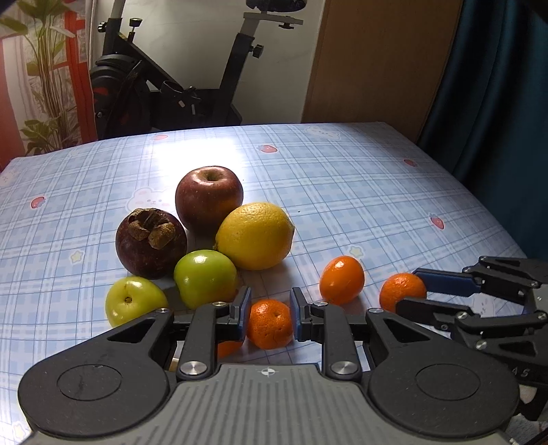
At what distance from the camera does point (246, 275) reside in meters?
0.219

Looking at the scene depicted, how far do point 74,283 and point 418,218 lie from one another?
1.334 ft

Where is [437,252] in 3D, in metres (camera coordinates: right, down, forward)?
(0.208, 0.025, 0.264)

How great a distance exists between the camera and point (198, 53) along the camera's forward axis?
974 millimetres

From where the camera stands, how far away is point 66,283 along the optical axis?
0.182 meters

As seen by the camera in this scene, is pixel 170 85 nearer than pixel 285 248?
No

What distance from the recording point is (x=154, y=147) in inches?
13.79

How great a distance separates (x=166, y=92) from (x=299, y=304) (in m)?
0.812

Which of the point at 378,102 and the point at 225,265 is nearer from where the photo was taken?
the point at 225,265

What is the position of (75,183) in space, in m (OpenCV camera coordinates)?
(-0.265, -0.068, 0.276)

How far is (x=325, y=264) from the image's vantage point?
0.236 m

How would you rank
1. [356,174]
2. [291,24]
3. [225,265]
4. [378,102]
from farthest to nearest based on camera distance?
[291,24] → [378,102] → [356,174] → [225,265]

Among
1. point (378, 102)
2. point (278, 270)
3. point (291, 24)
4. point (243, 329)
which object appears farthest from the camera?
point (291, 24)

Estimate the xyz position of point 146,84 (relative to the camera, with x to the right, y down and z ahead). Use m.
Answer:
(-0.505, -0.612, 0.845)

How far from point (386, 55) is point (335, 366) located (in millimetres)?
627

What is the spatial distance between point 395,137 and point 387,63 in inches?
7.19

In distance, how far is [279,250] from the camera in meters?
0.199

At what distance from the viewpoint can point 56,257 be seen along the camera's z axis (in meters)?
0.197

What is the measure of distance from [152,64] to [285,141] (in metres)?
0.796

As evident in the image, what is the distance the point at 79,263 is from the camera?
0.653 feet

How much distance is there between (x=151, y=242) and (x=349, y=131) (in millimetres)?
443

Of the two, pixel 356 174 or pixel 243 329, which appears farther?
pixel 356 174

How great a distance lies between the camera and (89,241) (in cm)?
21.9
